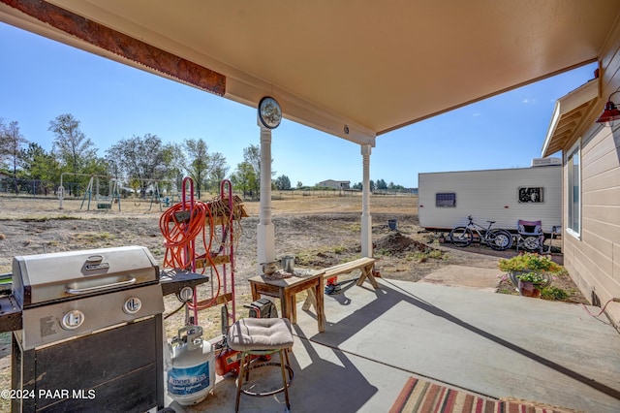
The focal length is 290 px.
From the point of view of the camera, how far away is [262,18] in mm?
1932

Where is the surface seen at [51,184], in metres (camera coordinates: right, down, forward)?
(-6.87, -0.58, 7.66)

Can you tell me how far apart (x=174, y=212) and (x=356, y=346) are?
6.06 ft

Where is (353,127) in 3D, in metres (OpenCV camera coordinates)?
(0.65, -1.19, 4.33)

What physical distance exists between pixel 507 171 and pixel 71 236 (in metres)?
11.6

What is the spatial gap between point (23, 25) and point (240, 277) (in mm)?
4199

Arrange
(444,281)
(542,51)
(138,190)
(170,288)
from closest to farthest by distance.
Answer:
(170,288) → (542,51) → (444,281) → (138,190)

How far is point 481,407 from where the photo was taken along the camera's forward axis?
170 cm

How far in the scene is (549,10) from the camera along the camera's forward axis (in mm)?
2217

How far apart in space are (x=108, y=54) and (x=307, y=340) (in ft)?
8.59

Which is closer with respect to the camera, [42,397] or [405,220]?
[42,397]

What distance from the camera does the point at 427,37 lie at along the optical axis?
2.38 meters

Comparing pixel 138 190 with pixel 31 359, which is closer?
pixel 31 359

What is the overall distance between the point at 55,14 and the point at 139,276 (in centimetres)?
148

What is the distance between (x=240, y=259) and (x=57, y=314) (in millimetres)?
5527

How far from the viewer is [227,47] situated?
7.18ft

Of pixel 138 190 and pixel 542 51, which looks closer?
pixel 542 51

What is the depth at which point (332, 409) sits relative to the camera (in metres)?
1.72

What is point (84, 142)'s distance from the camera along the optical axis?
803 cm

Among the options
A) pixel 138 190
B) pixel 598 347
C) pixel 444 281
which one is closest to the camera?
pixel 598 347

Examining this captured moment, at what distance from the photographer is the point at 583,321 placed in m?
2.90

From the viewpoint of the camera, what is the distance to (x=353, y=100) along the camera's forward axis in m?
3.51

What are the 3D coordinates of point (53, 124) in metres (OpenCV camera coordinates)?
(-6.43, -2.06, 7.23)
